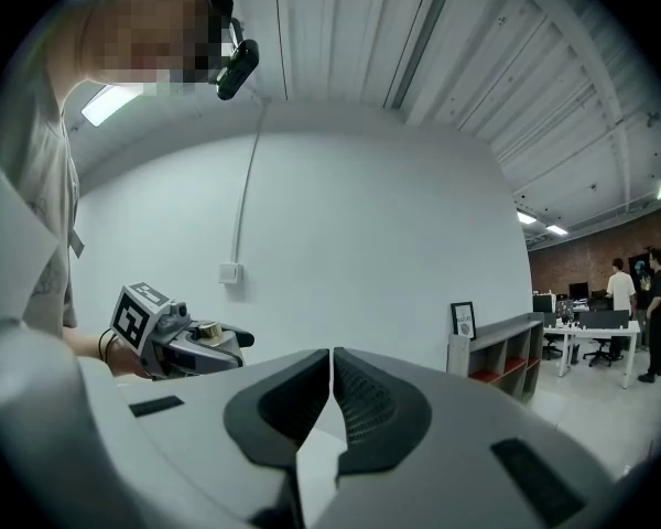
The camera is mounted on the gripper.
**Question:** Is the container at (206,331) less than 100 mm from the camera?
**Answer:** no

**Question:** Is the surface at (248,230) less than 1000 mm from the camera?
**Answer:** yes

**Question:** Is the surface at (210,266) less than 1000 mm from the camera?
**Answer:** yes

